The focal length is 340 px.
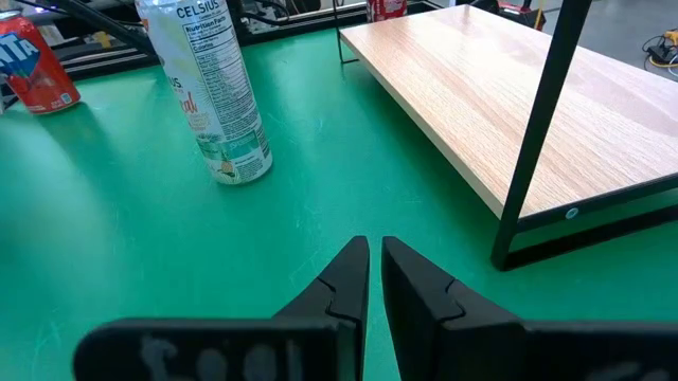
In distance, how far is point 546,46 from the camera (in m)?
0.35

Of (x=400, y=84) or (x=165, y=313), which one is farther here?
(x=400, y=84)

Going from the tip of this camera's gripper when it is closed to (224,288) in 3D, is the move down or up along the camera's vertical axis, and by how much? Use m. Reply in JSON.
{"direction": "down", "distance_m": 0.045}

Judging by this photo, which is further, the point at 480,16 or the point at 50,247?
the point at 480,16

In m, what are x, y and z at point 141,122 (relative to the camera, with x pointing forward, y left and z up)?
(0.437, 0.255, 0.089)

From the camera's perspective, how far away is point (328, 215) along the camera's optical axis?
0.27 meters

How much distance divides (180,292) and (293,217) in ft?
0.31

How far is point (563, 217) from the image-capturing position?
18.3 cm

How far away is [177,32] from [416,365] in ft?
0.78

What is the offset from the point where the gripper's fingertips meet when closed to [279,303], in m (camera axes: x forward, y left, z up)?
(0.102, 0.049, -0.050)

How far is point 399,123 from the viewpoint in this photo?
1.199 feet

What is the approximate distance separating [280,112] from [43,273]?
0.27 meters

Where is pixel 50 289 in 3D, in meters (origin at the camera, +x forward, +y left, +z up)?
(0.241, 0.206, -0.069)

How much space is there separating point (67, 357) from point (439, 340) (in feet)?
0.77

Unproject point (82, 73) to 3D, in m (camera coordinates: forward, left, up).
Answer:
(0.594, 0.452, 0.207)

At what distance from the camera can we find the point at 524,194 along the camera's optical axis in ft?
0.53

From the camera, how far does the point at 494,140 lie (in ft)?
0.77

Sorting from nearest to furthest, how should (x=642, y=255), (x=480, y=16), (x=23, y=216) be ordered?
1. (x=642, y=255)
2. (x=23, y=216)
3. (x=480, y=16)

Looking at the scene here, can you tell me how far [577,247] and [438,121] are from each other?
0.410ft

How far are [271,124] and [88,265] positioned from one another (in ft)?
0.72

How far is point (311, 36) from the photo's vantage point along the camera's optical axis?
2.072 feet

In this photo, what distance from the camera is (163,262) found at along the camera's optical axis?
0.815 feet

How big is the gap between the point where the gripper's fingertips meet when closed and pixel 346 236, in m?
0.14

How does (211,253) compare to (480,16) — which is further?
(480,16)

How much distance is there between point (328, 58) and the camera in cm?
53.2

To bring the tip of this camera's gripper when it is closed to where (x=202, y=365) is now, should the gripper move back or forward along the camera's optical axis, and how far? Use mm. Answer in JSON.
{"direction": "back", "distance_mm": 74}

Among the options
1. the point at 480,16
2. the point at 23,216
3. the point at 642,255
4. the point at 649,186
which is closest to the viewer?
the point at 649,186
